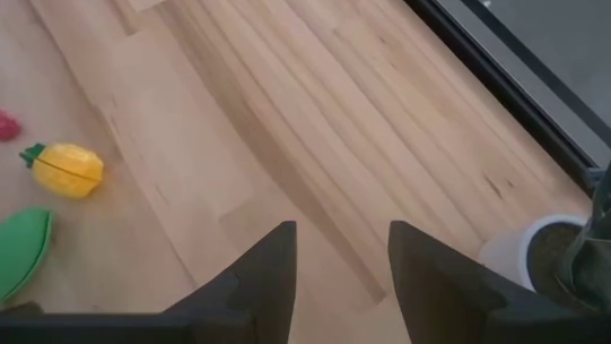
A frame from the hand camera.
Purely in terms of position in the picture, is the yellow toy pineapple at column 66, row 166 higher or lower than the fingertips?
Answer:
Higher
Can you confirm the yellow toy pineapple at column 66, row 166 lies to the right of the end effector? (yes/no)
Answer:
No
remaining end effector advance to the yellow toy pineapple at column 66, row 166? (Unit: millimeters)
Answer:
202mm
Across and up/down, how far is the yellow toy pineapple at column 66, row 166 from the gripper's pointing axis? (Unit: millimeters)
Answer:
228mm to the left, 54mm down
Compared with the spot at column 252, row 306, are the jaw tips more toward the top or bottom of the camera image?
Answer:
Top
